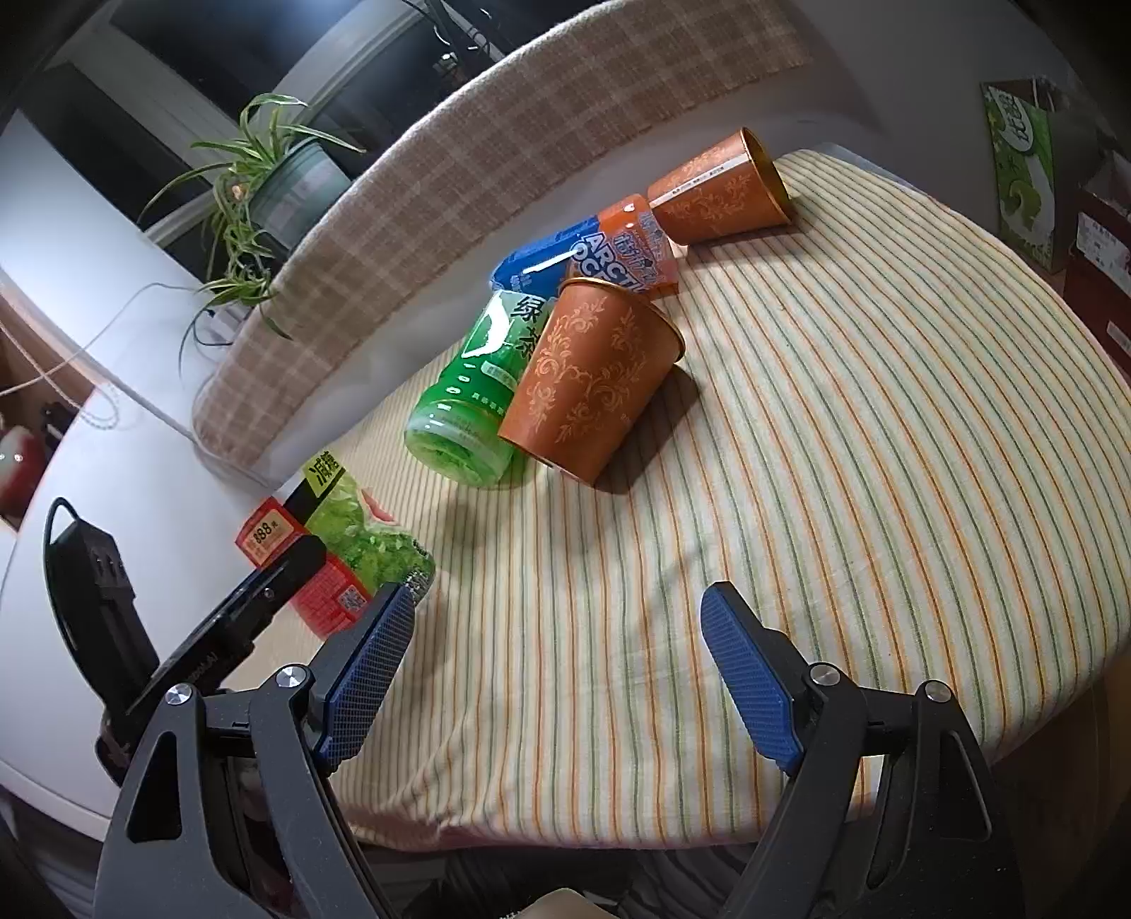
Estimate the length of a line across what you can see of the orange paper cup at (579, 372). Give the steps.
Real span ≈ 5.7 cm
Endpoints: (535, 351), (646, 404)
Span in pixels = √((646 − 535)² + (404 − 351)²) = 123 px
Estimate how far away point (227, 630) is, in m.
0.119
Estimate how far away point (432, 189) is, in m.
0.327
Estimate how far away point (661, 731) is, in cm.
13.6
